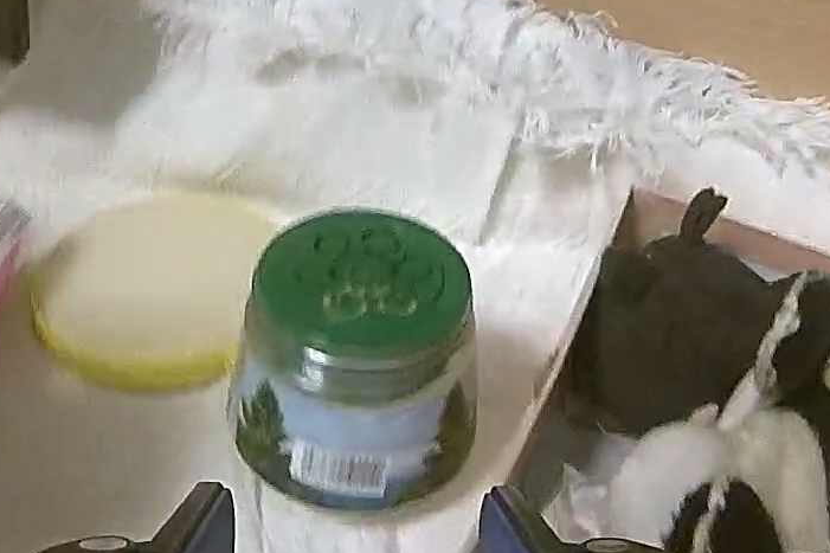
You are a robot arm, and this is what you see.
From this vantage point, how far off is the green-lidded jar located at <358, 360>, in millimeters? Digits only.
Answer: 238
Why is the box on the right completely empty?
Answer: It isn't empty; it holds black and white soft-looking items.
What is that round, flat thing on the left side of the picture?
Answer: It looks like a pale disc or lid with a yellow rim.
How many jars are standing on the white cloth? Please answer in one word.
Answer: One
